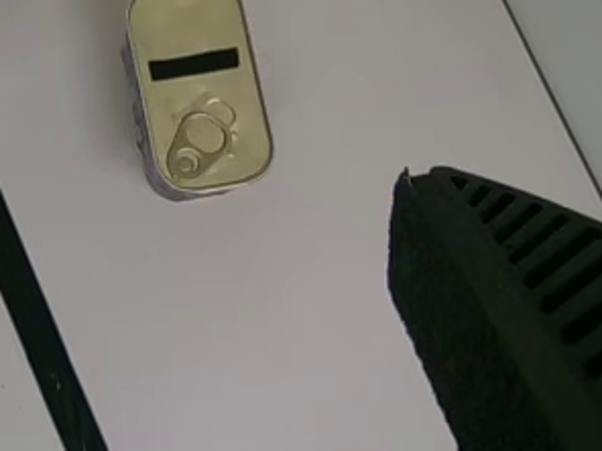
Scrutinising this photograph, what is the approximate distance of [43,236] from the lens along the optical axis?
37.3 centimetres

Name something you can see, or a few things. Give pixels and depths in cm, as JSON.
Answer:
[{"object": "tin", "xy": [188, 37], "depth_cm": 36.2}]

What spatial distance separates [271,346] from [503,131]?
17.9 centimetres

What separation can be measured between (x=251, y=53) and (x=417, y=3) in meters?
0.132

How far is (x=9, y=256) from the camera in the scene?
14.44 inches

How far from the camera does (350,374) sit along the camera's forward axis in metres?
0.416

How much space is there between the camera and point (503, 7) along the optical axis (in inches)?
18.71

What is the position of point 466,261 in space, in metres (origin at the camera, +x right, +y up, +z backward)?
(0.018, -0.004, -0.096)

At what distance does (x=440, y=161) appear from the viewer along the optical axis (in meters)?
0.449

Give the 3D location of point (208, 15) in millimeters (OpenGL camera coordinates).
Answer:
(-43, 98, -365)

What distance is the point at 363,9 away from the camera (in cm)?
44.5

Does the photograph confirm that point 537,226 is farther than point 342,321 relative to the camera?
No

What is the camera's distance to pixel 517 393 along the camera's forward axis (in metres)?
0.081

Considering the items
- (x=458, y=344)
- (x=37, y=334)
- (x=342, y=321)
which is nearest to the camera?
(x=458, y=344)

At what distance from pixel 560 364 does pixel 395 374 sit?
35.0cm

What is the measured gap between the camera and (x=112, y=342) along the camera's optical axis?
379 millimetres

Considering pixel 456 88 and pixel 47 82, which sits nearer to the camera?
pixel 47 82

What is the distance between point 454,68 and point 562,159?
80 millimetres
